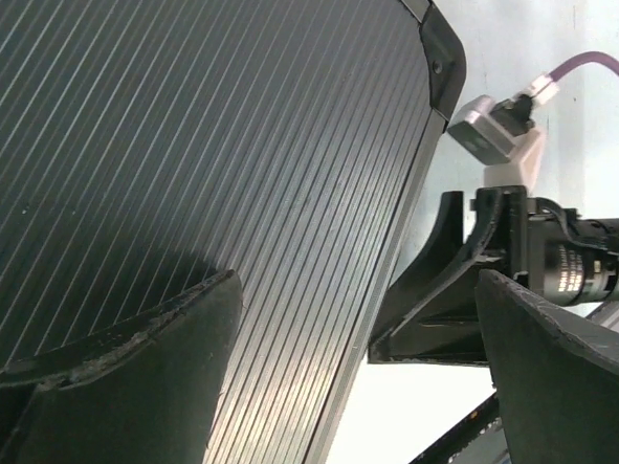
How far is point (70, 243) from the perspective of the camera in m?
0.123

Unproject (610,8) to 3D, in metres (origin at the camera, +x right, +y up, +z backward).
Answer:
(0.381, 0.284, -0.525)

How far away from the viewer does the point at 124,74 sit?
12.6 cm

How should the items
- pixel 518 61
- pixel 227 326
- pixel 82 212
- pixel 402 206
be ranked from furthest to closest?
pixel 518 61, pixel 402 206, pixel 227 326, pixel 82 212

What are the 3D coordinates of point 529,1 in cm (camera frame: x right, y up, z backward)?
(21.3, 22.4, -41.0)

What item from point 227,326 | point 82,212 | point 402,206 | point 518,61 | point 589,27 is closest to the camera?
point 82,212

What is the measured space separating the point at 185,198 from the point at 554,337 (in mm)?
105

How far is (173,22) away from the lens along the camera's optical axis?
0.432ft

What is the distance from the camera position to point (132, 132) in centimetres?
12.8

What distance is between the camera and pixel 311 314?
0.561 ft

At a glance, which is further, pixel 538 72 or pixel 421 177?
pixel 538 72

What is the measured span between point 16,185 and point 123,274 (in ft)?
0.110

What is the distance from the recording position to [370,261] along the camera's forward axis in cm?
18.6

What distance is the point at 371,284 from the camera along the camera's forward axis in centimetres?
18.7

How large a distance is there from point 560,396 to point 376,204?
113mm

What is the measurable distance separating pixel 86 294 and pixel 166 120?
52 millimetres

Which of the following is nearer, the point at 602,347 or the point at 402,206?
the point at 602,347

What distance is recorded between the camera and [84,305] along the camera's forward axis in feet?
0.413

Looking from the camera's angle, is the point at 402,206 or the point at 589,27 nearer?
the point at 402,206

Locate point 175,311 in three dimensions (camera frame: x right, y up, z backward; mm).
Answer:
(-31, -19, -111)

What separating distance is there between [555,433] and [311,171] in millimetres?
112

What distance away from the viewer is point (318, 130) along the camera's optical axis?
165 mm

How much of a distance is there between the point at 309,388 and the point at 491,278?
8.4 cm
